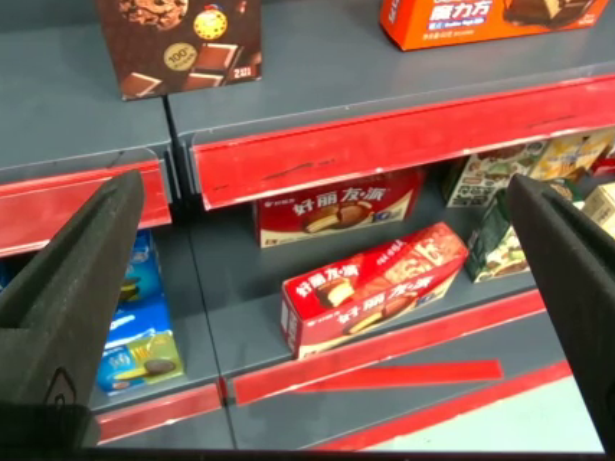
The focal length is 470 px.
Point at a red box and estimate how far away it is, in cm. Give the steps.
Position in the image: (375, 285)
Endpoints: (282, 324), (465, 255)
Span in the image = √((465 − 282)² + (324 − 255)²) = 196 px
Real span ≈ 25.3 cm
Distance = focal length × real span / span in the image = 470 × 25.3 / 196 = 60.7 cm
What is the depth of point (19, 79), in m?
0.289
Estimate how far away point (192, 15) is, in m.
0.245
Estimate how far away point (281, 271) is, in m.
0.673
